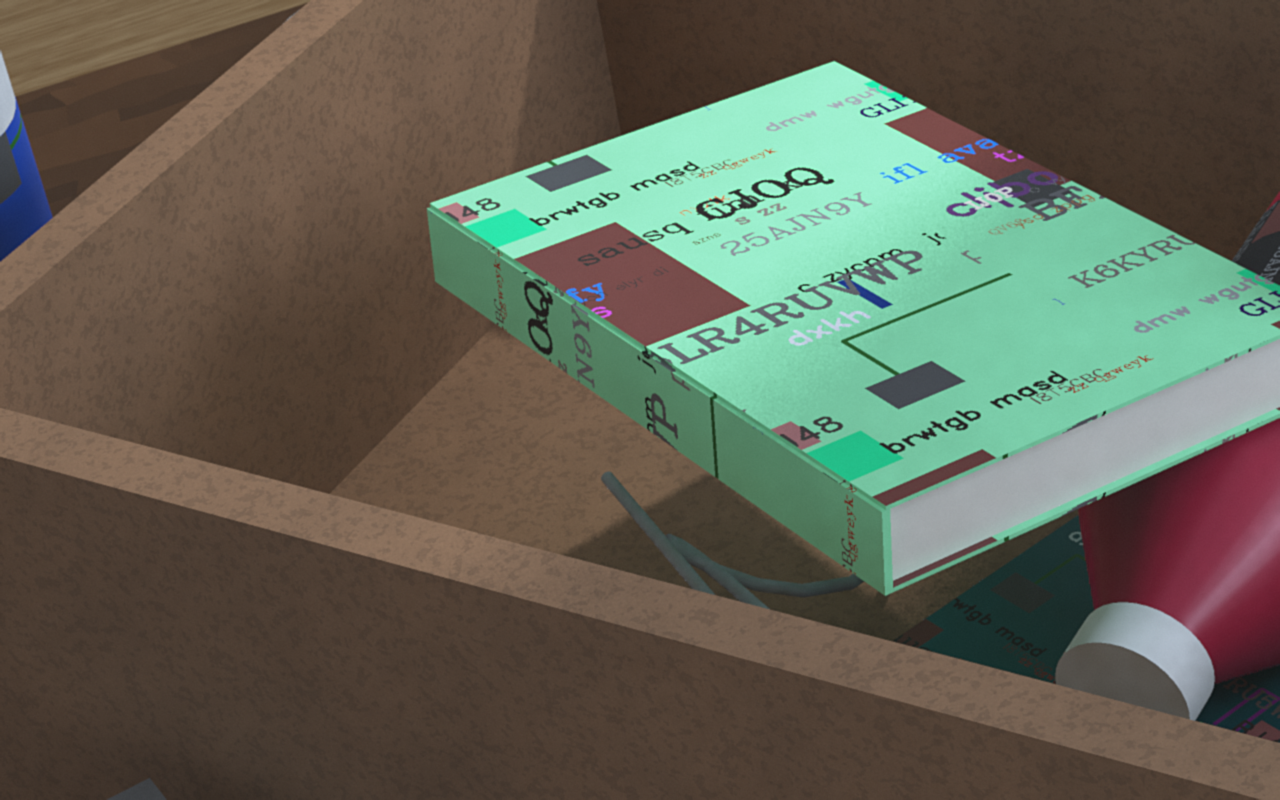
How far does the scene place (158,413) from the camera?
761 millimetres

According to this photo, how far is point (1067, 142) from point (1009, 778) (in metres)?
0.318

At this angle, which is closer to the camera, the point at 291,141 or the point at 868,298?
the point at 868,298

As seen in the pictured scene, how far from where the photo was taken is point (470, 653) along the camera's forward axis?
613 millimetres

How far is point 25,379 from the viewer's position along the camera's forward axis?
0.717 meters

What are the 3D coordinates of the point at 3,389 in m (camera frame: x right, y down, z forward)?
(-0.144, -0.002, 0.711)

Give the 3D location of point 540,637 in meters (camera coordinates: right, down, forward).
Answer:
(-0.019, 0.045, 0.599)

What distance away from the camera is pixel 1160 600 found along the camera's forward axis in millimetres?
652

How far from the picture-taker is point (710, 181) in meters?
0.731

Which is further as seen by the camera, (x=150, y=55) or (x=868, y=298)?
(x=150, y=55)

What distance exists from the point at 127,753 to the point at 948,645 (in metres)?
0.187

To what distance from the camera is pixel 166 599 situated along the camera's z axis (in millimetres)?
658

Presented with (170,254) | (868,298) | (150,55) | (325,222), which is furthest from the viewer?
(150,55)

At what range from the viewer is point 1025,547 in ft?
2.520

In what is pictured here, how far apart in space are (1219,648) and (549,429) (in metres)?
0.238

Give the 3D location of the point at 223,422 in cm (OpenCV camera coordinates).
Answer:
(-10.4, 0.6, 78.4)

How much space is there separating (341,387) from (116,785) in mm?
149

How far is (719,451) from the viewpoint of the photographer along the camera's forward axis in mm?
651

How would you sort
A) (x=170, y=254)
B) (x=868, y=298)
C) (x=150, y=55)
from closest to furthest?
(x=868, y=298), (x=170, y=254), (x=150, y=55)

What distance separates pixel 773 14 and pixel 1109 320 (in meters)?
0.230

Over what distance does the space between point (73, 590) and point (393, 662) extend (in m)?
0.086

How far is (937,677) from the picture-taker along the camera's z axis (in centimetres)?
55.9

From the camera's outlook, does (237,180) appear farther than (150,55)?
No
